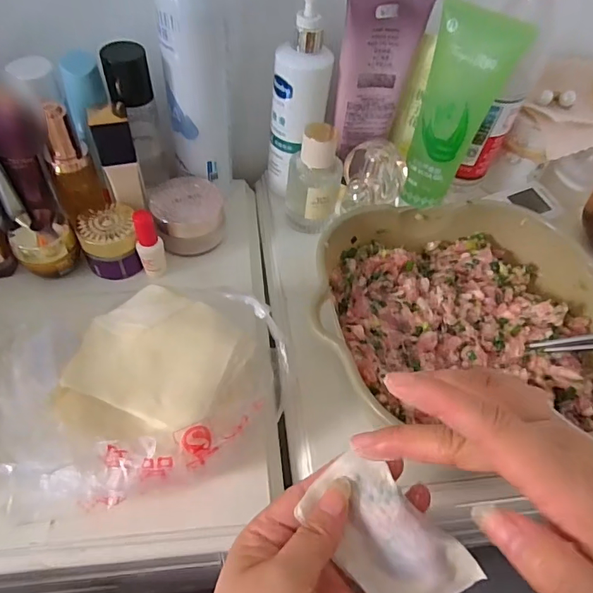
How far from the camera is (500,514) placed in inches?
7.08

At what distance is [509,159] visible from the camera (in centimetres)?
52.9

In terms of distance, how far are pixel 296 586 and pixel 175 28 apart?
400 mm

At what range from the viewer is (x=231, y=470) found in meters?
0.308

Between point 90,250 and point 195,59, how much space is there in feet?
0.602

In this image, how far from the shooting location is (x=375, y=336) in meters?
0.355

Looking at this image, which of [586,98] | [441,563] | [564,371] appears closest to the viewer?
[441,563]

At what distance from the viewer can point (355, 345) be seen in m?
0.346

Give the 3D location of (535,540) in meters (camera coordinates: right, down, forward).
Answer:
(0.088, 0.090, 0.171)

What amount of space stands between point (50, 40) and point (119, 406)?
34.7 cm

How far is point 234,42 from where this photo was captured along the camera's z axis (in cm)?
41.9

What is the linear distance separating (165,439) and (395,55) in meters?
0.376

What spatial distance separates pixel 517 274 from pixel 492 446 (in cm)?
27.1

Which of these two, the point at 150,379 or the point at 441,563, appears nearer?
the point at 441,563

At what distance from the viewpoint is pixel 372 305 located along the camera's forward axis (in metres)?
0.378

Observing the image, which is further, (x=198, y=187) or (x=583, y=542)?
(x=198, y=187)

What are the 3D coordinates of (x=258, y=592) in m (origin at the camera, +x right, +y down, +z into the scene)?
(-0.016, 0.127, 0.194)

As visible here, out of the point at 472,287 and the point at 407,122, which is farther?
the point at 407,122

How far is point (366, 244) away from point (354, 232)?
16 millimetres

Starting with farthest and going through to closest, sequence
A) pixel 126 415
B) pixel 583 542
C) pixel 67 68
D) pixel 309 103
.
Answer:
pixel 309 103 → pixel 67 68 → pixel 126 415 → pixel 583 542

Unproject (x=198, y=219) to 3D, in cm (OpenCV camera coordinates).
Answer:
(-9.4, -7.3, 44.9)

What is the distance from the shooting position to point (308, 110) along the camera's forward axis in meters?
0.453

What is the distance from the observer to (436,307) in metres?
0.380
